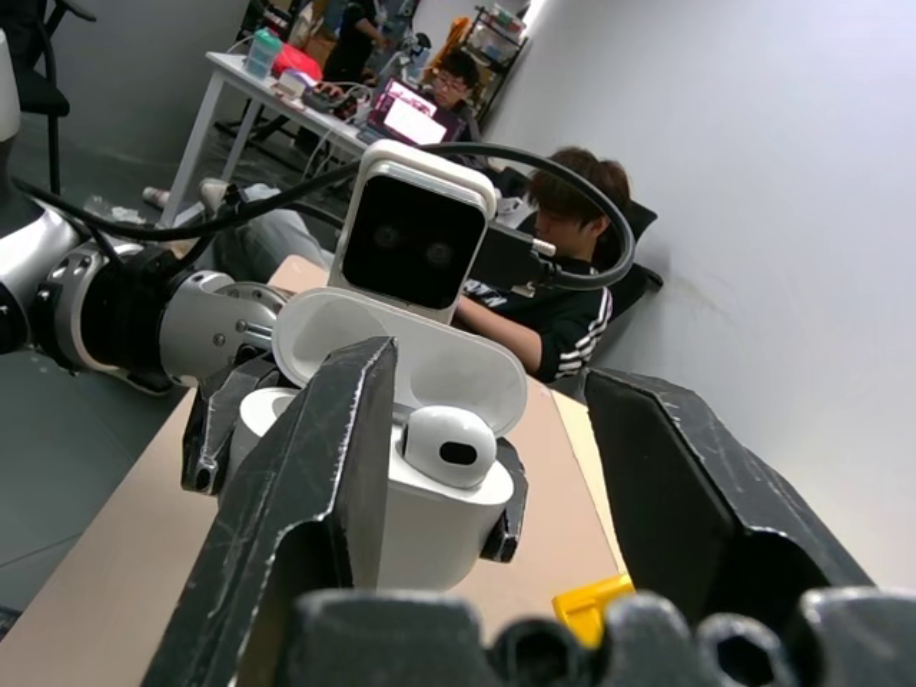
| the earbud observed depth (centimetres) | 12 |
